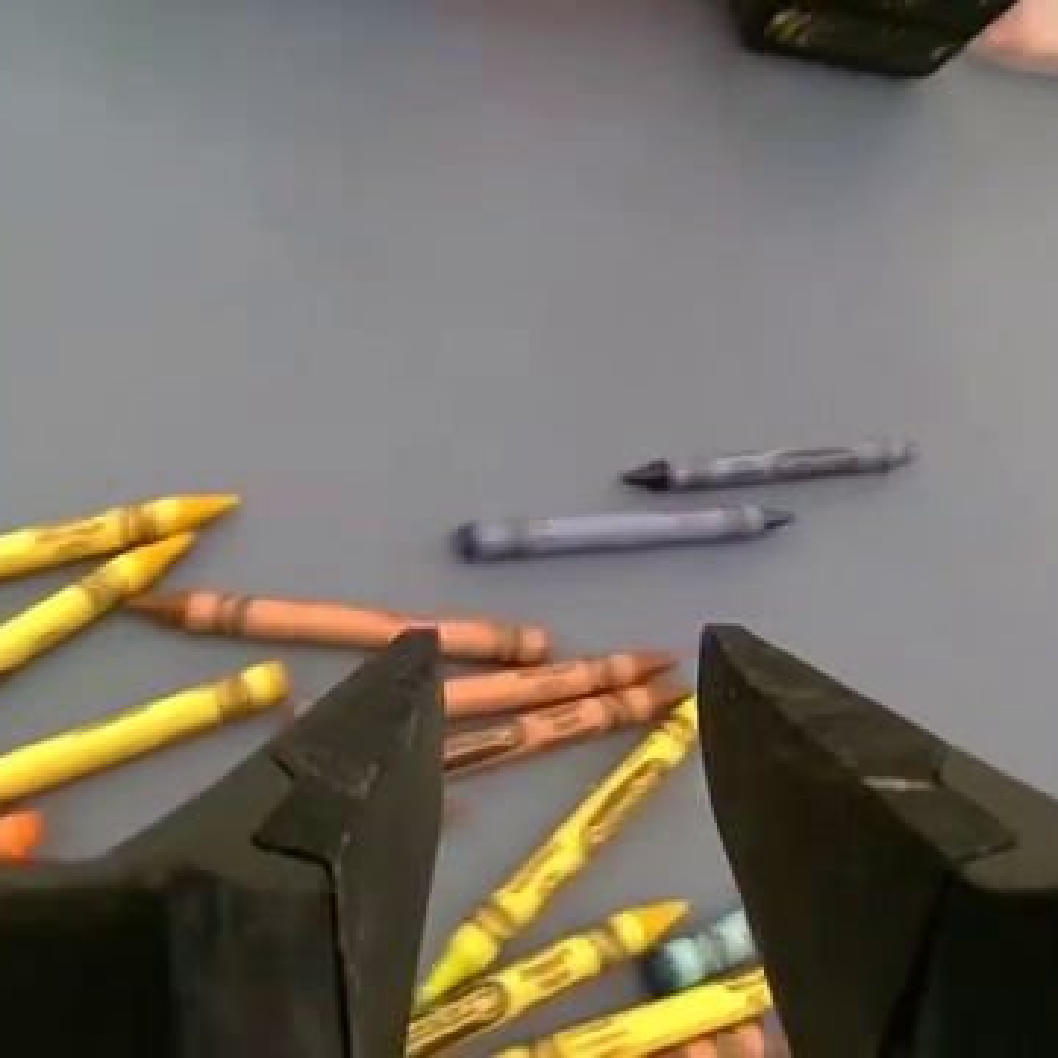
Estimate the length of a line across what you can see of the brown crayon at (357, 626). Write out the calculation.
True span: about 9.1 cm
Edge pixels: (130, 605), (548, 645)
Span in the image = sqrt((548 - 130)^2 + (645 - 605)^2) = 420 px
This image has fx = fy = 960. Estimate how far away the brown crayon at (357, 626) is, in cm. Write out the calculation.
Depth = focal length * true span / span in the image = 960 * 9.1 / 420 = 20.8 cm
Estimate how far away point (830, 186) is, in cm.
33.6
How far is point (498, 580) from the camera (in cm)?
22.8
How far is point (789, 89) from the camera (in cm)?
35.9
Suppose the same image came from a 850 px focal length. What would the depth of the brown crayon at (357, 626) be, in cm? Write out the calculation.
Depth = focal length * true span / span in the image = 850 * 9.1 / 420 = 18.4 cm
